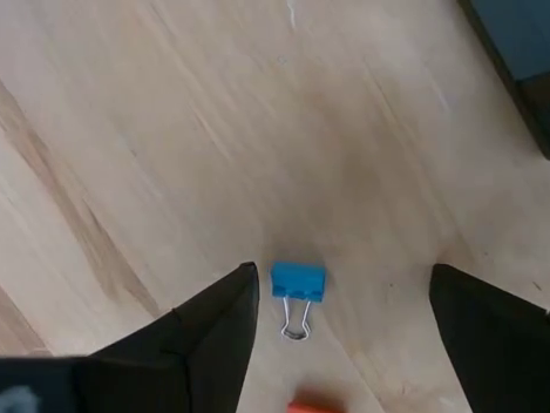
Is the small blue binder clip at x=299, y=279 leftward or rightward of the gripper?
Hmm, left.
